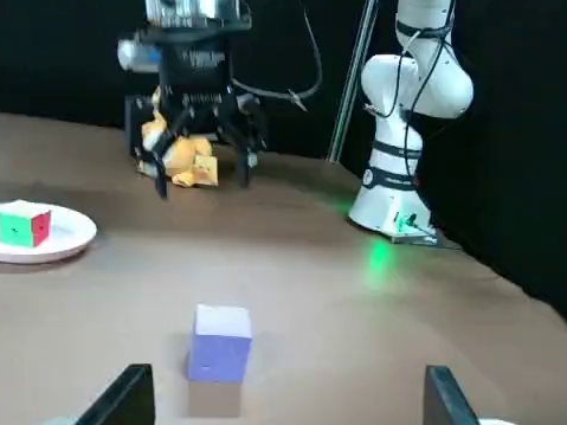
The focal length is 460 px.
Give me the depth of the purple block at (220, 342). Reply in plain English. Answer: The camera sees the purple block at (220, 342) at a depth of 48.2 centimetres.
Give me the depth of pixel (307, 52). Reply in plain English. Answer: The camera sees pixel (307, 52) at a depth of 157.3 centimetres.
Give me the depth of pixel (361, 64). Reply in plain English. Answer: The camera sees pixel (361, 64) at a depth of 161.1 centimetres.
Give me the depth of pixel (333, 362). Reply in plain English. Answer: The camera sees pixel (333, 362) at a depth of 57.3 centimetres.
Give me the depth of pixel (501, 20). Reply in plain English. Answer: The camera sees pixel (501, 20) at a depth of 99.7 centimetres.
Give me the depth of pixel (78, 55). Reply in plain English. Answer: The camera sees pixel (78, 55) at a depth of 138.2 centimetres.
